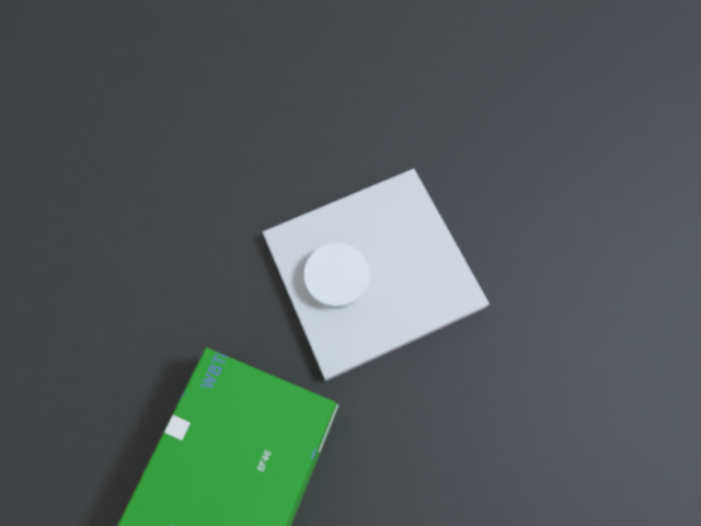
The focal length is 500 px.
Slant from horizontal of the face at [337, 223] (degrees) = 0
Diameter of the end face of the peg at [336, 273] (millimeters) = 34
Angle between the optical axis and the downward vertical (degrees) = 19
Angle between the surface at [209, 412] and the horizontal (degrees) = 0
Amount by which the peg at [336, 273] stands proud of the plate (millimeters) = 9
